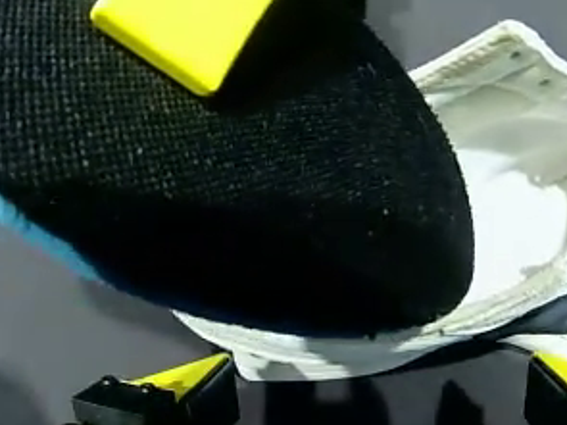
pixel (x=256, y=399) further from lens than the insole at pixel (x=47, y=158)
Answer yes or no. Yes.
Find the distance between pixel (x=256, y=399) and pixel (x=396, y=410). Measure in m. My estimate is 0.065 m.
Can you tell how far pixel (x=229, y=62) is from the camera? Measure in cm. It's 5.3 cm away.
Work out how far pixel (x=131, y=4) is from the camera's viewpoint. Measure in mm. Somewhere near 45 mm.
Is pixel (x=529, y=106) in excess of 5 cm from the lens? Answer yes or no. Yes.
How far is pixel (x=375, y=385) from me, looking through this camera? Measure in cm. About 17.1 cm from the camera.
